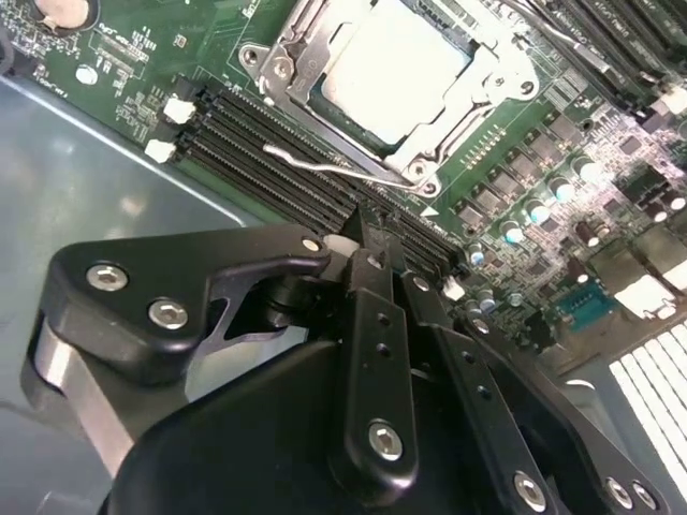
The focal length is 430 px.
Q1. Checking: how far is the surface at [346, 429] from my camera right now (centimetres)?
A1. ~6.2 centimetres.

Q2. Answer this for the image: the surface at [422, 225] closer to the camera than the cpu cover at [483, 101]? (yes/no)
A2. No.

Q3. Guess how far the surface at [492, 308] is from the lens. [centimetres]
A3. ~23.4 centimetres.

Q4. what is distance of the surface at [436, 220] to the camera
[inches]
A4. ~8.1 inches.

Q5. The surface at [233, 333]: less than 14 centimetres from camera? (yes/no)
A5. Yes.

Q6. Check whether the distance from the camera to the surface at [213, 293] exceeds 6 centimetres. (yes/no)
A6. Yes.

